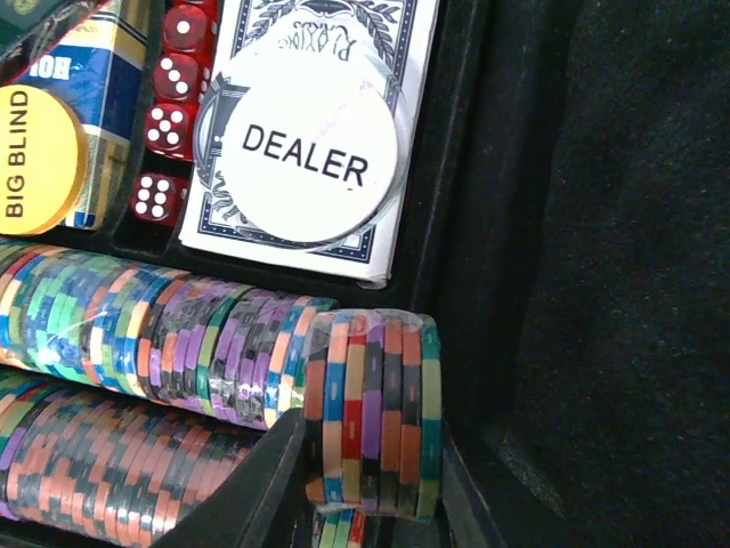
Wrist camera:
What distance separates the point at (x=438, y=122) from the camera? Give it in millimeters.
It's about 122 millimeters away.
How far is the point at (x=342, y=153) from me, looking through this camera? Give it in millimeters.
Roughly 114 millimeters.
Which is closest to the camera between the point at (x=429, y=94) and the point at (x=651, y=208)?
It's the point at (x=651, y=208).
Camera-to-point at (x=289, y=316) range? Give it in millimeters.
Somewhere near 118 millimeters.
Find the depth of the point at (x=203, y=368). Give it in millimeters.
I'd say 115 millimeters.
